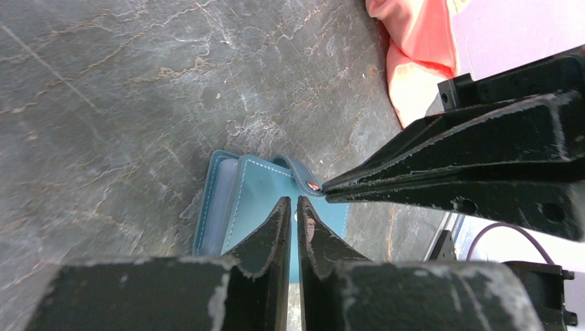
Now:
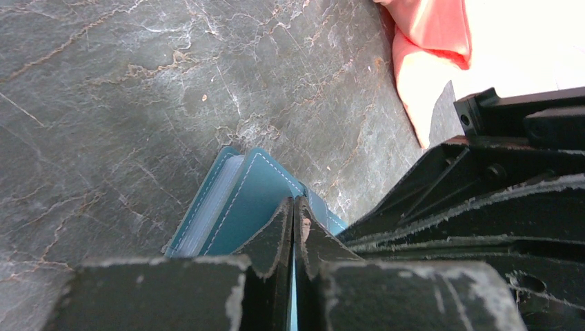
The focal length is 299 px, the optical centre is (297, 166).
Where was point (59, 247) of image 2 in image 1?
[106, 204]
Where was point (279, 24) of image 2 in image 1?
[283, 36]
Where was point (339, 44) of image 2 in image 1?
[336, 53]
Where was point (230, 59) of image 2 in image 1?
[241, 65]
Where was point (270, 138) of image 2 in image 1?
[271, 132]
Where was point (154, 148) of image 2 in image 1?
[177, 134]
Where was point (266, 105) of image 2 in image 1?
[269, 104]
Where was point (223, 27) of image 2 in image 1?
[236, 38]
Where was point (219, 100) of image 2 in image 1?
[229, 98]
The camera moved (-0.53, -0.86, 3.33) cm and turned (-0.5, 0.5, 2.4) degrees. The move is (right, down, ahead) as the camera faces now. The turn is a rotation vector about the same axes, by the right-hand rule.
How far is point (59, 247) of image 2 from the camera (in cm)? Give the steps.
Match in image 1: (106, 204)
Lens distortion: small
Without the rotation = (106, 204) rotated by (0.5, -0.5, -2.4) degrees = (104, 210)
Shift in x = 104 − 59 = 45 px
Pixels from centre = 104 − 297 = -193 px
Depth = (focal length × move right − pixels from centre × move ahead) / shift = (299 × (-0.53) − (-193) × 3.33) / 45 = (-158.47 − (-642.69)) / 45 = 484.22 / 45 = 10.8 cm
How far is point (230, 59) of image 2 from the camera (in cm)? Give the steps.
Match in image 1: (241, 65)
Lens distortion: small
Without the rotation = (241, 65) rotated by (0.5, -0.5, -2.4) degrees = (234, 64)
Shift in y = 64 − 59 = 5 px, too small to triangulate
Estimated depth ≈ 16.8 cm
